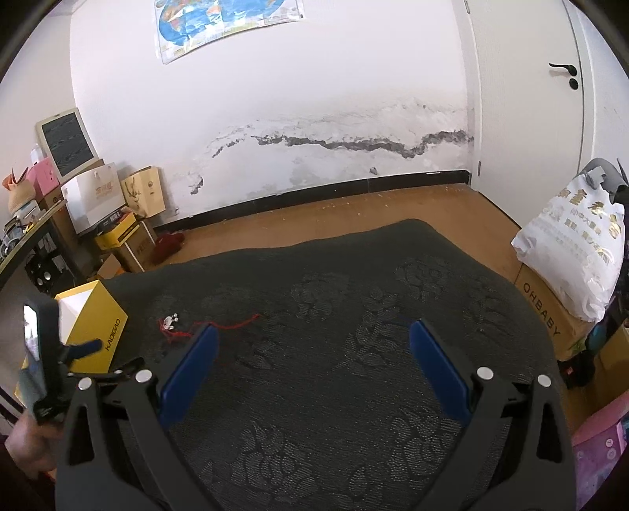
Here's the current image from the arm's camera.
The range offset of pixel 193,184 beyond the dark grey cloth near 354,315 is 1156 mm.
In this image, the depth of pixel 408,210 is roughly 1362 mm.
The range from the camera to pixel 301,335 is 312 mm.
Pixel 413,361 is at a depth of 251 mm.
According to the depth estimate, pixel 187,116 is 1185 mm from the camera.
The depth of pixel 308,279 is 395 mm.
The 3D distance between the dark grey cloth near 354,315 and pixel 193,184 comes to 1588 mm.
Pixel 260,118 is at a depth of 1266 mm.
